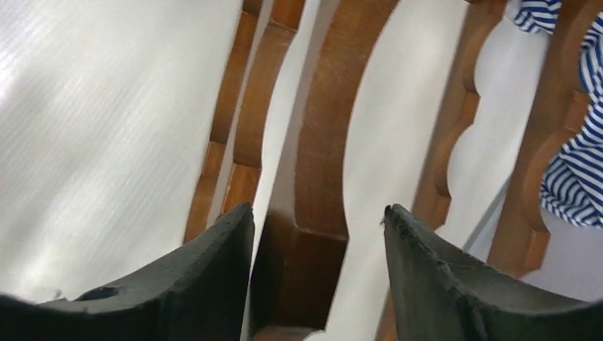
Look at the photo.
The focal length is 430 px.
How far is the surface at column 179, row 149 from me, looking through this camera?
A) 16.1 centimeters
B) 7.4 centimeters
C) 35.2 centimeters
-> C
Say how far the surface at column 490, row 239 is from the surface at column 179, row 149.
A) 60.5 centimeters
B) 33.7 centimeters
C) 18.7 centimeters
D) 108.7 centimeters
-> B
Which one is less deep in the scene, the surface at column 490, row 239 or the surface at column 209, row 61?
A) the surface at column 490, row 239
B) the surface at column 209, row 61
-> B
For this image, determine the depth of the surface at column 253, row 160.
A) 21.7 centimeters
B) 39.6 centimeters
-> A
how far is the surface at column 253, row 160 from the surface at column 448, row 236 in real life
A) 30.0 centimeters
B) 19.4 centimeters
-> A
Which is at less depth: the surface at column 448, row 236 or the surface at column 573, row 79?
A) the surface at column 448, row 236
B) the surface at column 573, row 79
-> B
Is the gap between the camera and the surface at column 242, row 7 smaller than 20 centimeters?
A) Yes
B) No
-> B
